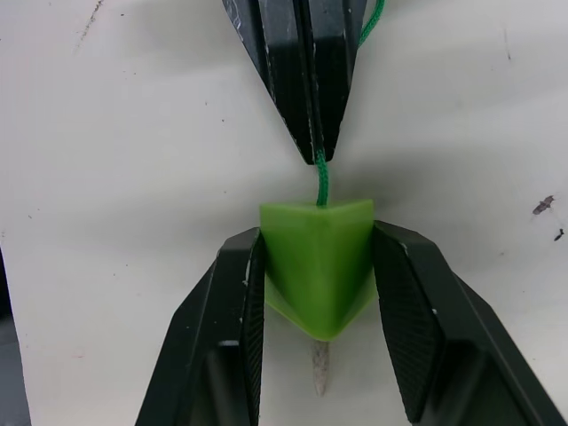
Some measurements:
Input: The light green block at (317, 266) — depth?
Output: 8.1 cm
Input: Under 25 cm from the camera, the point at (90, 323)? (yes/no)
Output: yes
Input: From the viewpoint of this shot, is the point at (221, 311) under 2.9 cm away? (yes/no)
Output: no
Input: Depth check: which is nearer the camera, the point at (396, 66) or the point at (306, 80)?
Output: the point at (306, 80)
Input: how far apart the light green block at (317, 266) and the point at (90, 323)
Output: 7.5 cm
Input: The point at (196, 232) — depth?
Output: 10.6 cm
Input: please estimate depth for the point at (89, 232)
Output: 10.9 cm
